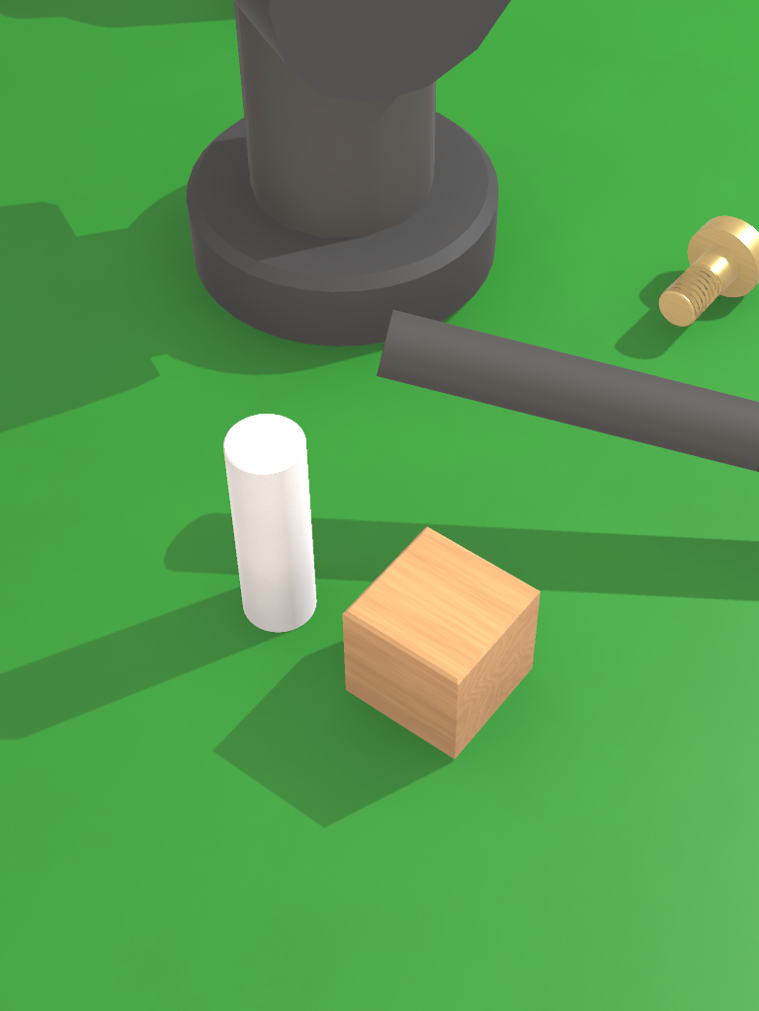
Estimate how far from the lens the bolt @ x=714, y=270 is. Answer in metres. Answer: 0.603
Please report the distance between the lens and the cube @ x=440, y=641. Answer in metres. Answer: 0.470
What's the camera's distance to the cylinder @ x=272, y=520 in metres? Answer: 0.481
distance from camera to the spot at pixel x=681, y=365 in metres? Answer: 0.602
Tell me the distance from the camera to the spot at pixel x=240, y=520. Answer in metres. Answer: 0.487
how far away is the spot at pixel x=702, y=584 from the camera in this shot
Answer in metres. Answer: 0.535
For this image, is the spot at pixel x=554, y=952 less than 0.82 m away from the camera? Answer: yes
